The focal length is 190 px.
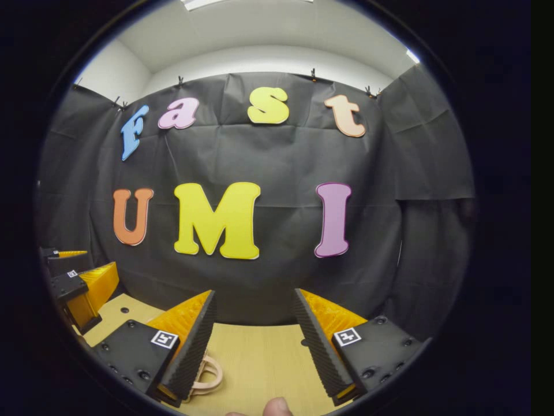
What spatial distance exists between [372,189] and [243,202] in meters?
0.599

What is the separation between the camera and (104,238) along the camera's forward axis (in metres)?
0.723

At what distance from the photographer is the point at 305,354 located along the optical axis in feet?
1.676

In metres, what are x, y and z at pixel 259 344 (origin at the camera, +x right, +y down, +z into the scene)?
(-0.045, 0.623, 0.582)

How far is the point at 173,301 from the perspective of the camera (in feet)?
2.289

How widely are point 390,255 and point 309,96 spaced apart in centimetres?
97.1

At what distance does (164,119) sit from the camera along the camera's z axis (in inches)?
28.99

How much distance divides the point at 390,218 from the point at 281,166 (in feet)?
2.004

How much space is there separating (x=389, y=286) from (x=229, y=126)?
120.1 cm

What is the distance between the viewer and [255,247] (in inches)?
28.03

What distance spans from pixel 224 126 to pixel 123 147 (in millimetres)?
616

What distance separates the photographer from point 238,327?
0.699 meters

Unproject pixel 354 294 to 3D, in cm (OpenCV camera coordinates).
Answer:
(38.7, 44.8, 75.9)

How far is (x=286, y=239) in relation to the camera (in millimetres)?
714

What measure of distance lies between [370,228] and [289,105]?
28.92 inches

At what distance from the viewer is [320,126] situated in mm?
783

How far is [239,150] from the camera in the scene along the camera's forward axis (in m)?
0.745

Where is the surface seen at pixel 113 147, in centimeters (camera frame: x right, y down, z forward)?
(-93.0, -45.3, 75.3)
